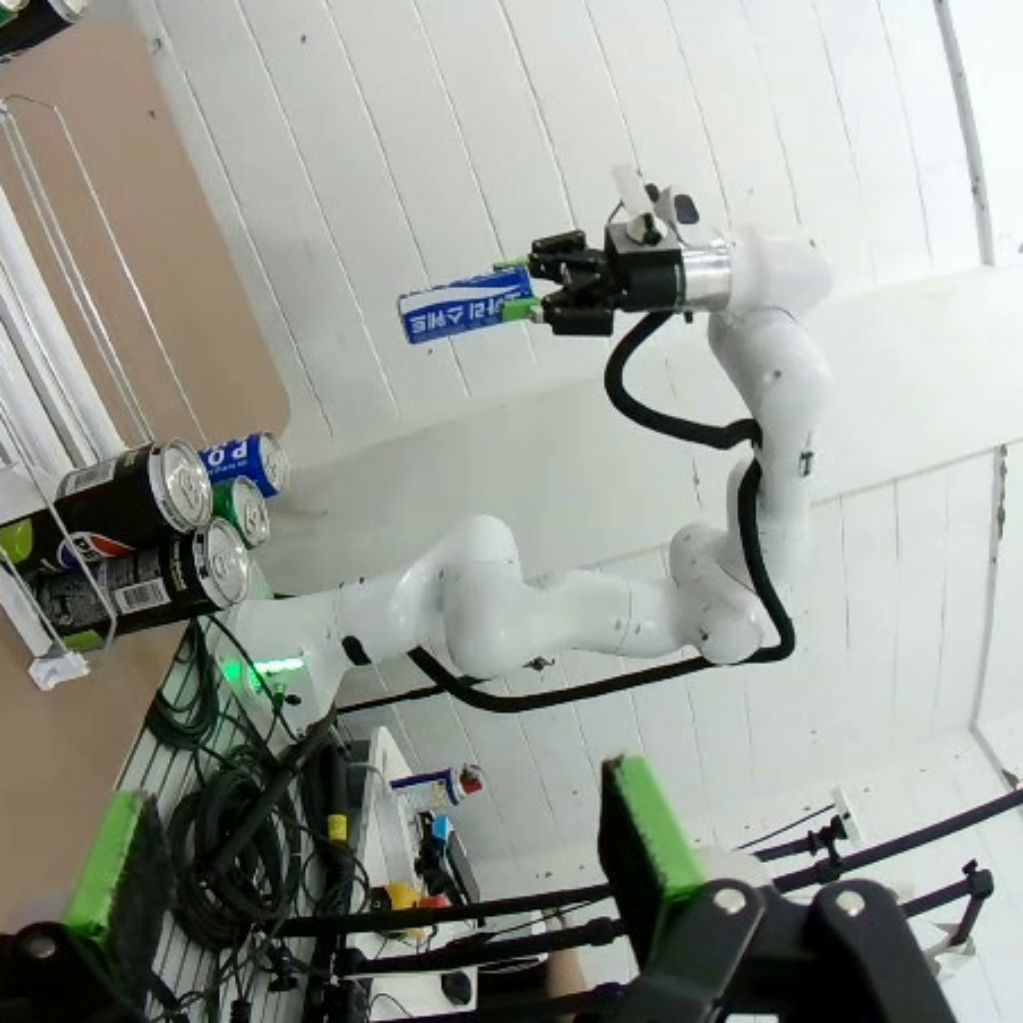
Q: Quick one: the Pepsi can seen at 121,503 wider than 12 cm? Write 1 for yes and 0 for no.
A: 0
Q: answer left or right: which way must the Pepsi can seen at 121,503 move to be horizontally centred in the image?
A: right
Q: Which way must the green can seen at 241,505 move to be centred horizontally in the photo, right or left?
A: right
